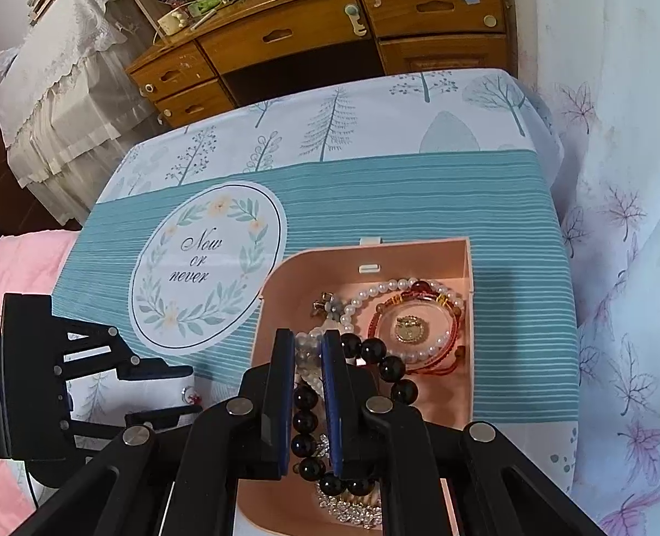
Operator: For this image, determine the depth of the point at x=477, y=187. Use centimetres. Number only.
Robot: 25.8
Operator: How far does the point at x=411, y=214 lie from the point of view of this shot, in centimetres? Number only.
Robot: 26.6
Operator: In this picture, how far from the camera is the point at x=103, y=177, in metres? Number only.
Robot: 1.271
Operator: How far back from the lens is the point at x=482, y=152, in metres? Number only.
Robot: 0.275
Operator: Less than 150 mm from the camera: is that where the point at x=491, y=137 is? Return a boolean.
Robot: false
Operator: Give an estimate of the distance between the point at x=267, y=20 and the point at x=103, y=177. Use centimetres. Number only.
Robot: 110.6
